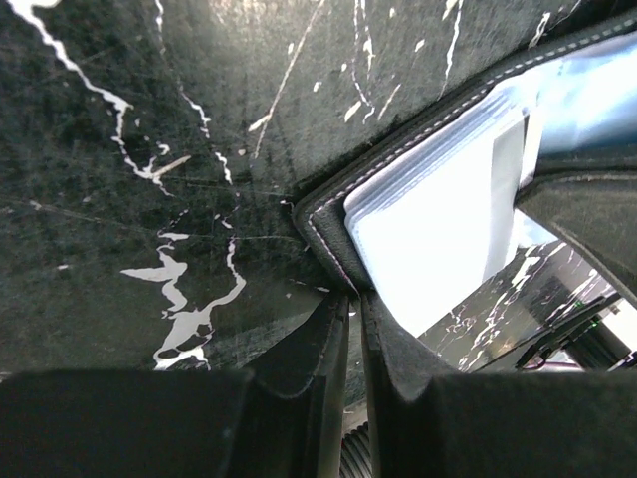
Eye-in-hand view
- range to the limp card holder at 328,213 from gripper tips: 2 inches.
